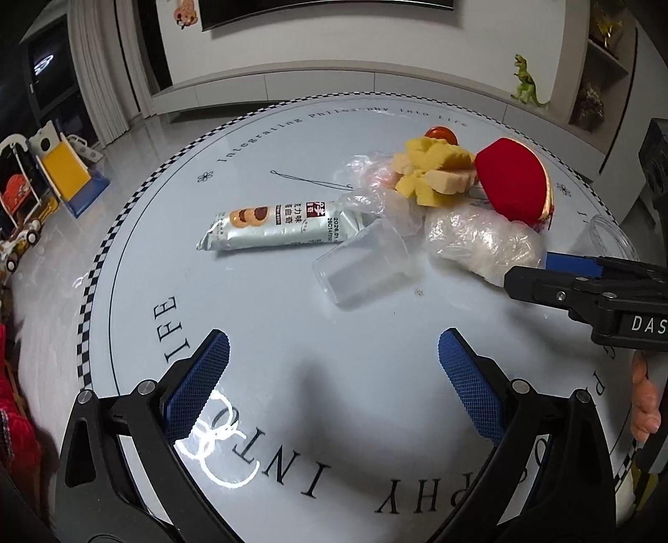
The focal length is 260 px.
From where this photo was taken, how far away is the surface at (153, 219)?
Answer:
about 10.1 in
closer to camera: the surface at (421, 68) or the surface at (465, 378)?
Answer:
the surface at (465, 378)
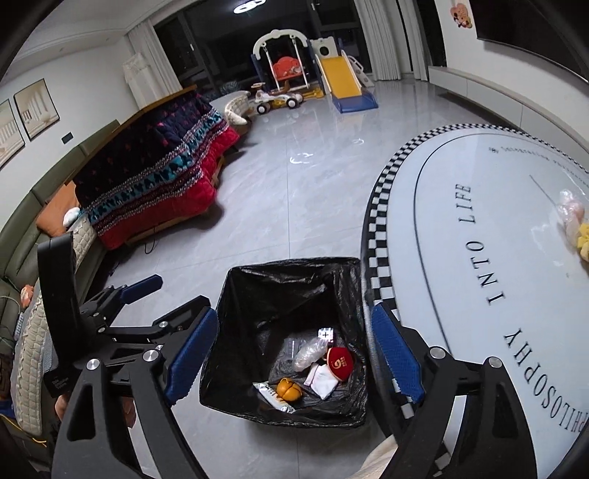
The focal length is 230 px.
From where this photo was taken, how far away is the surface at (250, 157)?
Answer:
about 61.6 in
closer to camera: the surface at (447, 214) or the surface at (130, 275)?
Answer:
the surface at (447, 214)
